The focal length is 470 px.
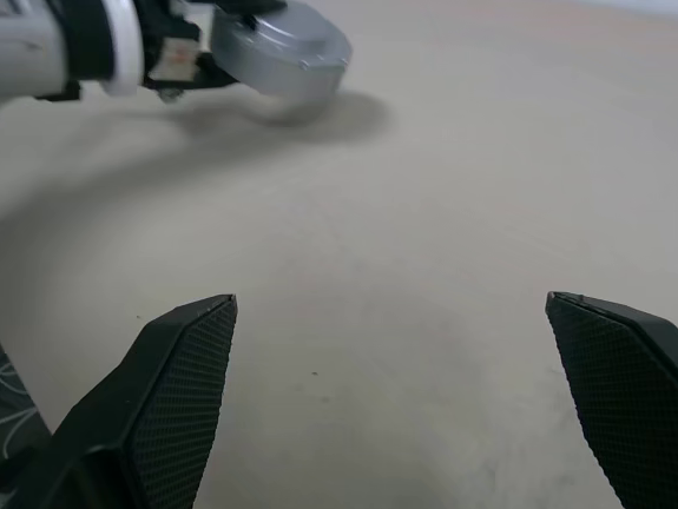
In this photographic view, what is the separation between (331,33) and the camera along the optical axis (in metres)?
0.284

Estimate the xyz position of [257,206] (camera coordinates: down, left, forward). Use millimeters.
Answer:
(-27, 45, 260)

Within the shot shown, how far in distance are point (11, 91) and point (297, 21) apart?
0.152 metres

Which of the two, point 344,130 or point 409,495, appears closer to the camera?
point 409,495

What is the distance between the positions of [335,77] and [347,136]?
0.042 metres

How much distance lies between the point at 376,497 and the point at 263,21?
0.782 feet

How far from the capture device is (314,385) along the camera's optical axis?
17.2 centimetres

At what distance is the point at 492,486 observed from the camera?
142 millimetres

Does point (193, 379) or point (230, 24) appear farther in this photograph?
point (230, 24)

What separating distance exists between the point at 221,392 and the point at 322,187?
0.194 m

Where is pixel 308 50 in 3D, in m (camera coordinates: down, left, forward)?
(-0.116, 0.017, 0.264)

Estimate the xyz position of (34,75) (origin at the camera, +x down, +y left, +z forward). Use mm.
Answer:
(-85, 144, 218)

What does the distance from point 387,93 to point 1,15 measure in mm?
251

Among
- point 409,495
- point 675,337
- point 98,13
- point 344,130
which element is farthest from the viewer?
point 344,130

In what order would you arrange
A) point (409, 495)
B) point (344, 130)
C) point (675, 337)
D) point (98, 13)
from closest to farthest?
point (675, 337) → point (409, 495) → point (98, 13) → point (344, 130)

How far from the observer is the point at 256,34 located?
0.257 metres

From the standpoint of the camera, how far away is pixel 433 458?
149 millimetres

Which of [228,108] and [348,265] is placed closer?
[348,265]

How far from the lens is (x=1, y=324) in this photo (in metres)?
0.211

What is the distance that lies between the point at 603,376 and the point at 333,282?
0.471 feet

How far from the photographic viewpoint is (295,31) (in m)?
0.259

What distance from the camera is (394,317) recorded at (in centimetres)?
19.7

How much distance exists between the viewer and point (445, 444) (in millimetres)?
152
